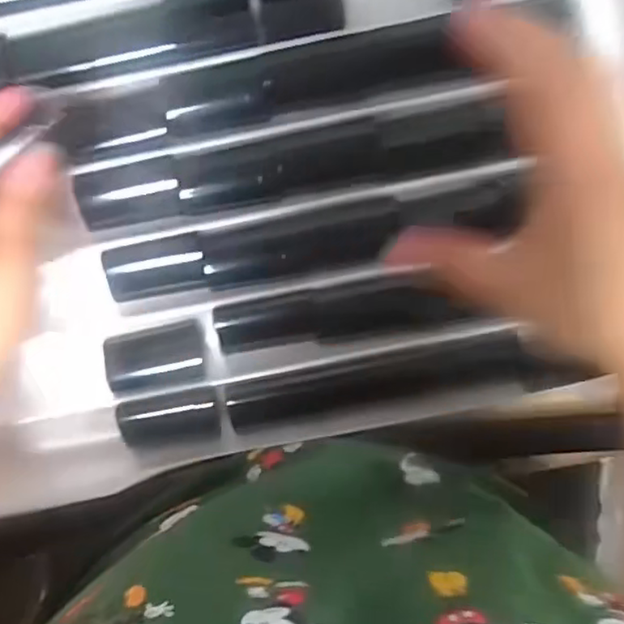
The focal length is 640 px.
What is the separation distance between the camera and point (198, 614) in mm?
218

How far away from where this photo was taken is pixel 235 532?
0.922 feet

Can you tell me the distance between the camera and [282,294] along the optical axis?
1.246ft

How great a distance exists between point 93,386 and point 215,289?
0.308 feet

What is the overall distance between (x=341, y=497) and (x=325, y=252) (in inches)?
5.56

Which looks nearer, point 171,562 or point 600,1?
point 171,562

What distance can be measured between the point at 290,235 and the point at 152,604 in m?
0.223

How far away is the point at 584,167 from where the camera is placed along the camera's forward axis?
9.92 inches

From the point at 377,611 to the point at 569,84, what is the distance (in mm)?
202

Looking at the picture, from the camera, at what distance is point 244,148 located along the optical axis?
37.4 cm

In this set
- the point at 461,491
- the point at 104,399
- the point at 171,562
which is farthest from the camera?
the point at 104,399

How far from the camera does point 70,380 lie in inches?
14.59

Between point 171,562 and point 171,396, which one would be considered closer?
point 171,562

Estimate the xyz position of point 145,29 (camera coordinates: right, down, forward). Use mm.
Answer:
(-98, -159, 377)

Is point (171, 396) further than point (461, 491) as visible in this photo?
Yes

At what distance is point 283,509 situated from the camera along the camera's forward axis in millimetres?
304

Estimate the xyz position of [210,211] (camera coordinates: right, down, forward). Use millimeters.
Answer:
(-62, -56, 375)

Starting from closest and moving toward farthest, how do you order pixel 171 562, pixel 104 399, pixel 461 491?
pixel 171 562 < pixel 461 491 < pixel 104 399

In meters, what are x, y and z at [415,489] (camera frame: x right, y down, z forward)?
(0.052, 0.095, 0.335)

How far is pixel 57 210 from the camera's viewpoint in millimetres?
372

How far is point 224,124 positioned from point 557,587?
28.6 centimetres

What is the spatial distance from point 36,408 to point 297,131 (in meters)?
0.224

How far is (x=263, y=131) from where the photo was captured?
0.377m
